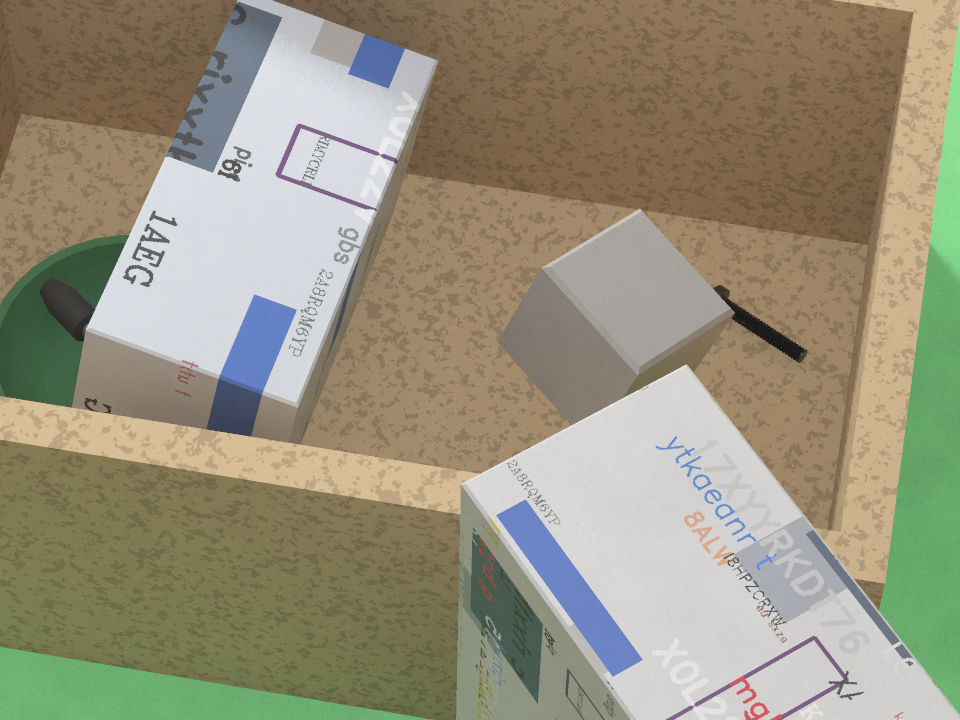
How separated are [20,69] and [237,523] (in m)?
0.230

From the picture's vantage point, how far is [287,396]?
91.9cm

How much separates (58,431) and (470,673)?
13.8 cm

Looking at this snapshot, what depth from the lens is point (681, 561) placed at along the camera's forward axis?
29.63 inches

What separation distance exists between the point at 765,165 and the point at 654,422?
287mm

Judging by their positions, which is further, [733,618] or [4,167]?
[4,167]

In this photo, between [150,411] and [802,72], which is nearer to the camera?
[150,411]

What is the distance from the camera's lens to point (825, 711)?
73.3 cm

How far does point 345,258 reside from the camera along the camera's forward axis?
0.948 meters

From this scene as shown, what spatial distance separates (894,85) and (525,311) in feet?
0.463

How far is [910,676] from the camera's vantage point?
2.422ft

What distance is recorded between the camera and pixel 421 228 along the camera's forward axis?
107.2 centimetres

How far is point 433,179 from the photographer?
1.082m

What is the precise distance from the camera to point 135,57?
1.057 m

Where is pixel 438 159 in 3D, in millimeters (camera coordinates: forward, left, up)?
(1073, 13, 63)

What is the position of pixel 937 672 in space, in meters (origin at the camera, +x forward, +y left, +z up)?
(0.993, -0.133, -0.091)
